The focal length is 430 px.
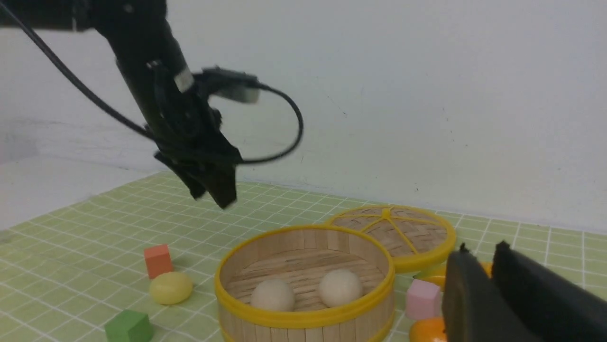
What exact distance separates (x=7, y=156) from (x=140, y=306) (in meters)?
1.212

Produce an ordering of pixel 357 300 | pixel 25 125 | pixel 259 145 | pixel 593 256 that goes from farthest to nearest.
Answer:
pixel 25 125, pixel 259 145, pixel 593 256, pixel 357 300

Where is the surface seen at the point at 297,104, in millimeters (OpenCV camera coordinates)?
(-32, -155, 896)

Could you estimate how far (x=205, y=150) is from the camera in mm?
421

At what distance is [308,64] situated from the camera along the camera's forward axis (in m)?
0.855

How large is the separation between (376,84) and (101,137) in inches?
34.48

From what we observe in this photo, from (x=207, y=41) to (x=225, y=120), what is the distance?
178mm

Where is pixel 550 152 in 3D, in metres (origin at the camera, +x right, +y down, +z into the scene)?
(0.378, -0.042, 0.688)

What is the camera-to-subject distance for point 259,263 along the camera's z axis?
59.4cm

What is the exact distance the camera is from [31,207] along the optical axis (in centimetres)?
95.7

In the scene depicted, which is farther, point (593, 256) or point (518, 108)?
point (518, 108)

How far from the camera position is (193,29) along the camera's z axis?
0.970 meters

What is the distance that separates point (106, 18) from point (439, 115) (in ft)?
1.873

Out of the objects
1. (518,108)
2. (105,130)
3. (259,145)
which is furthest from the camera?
(105,130)

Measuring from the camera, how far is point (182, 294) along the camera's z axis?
0.563 m

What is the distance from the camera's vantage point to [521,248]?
0.652 metres

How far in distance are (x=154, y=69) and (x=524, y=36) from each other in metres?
0.554

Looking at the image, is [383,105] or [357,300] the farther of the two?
[383,105]

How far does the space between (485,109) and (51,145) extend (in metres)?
1.339

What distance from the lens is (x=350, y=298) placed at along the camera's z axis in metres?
0.471

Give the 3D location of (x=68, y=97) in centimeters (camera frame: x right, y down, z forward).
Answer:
(-72.6, -24.3, 128.7)

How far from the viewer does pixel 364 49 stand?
0.787 metres

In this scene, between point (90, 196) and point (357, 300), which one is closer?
point (357, 300)
